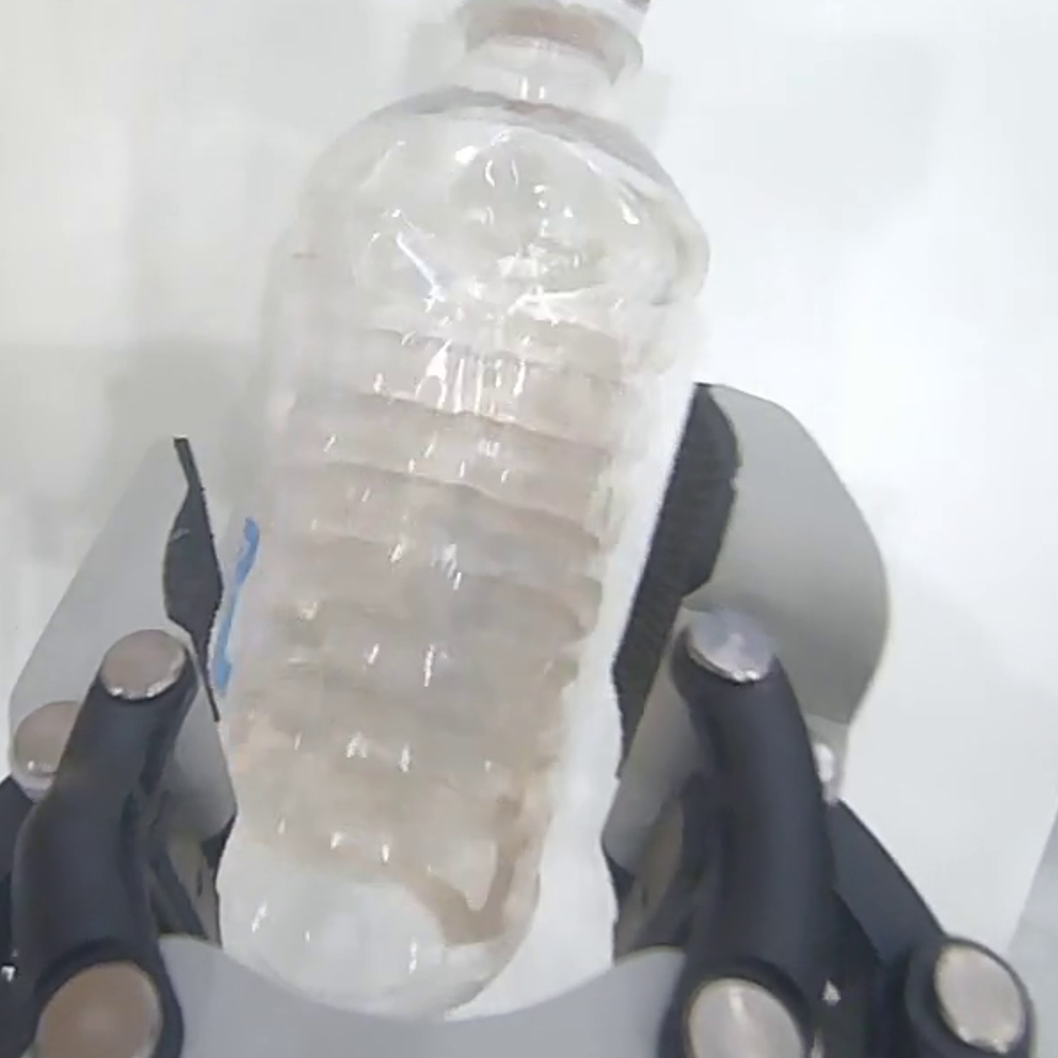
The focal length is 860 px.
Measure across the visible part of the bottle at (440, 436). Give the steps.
True span ≈ 4.5 cm
Endpoints: (268, 412), (627, 463)
Apparent span = sqrt((627 - 268)^2 + (463 - 412)^2) = 363 px
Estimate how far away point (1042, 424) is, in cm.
17.5
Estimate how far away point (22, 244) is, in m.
0.197
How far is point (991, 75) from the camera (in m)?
0.174
